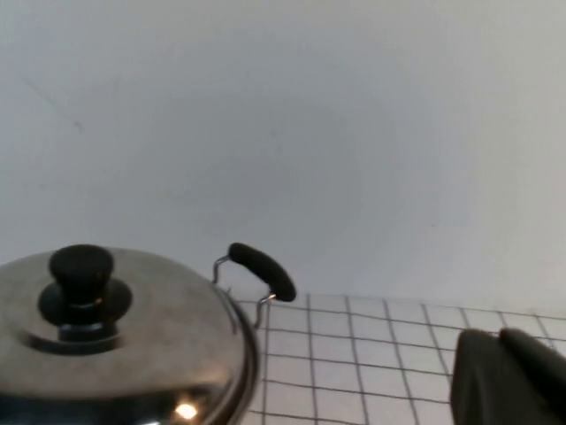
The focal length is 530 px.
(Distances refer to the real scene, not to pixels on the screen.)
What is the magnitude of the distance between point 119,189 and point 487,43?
392 mm

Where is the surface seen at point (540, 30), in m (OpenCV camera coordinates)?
(0.238, -0.178, 0.497)

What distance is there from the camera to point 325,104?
52.8 cm

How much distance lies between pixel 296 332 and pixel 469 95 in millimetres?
308

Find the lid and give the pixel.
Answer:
[150,336]

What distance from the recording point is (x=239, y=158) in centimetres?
55.6

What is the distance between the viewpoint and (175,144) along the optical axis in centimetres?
54.8

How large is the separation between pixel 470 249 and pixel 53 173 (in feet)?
1.53

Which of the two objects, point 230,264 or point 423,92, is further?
point 230,264

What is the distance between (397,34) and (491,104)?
0.12 m

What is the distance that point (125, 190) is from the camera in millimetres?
572

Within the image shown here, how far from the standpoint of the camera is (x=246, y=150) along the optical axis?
552 mm

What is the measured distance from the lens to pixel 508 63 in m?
0.51

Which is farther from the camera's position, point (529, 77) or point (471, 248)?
point (471, 248)

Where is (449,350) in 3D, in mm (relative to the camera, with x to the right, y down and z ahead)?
(192, 144, 616)

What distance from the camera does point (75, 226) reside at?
59.2cm

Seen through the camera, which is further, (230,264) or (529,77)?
(230,264)

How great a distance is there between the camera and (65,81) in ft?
1.68
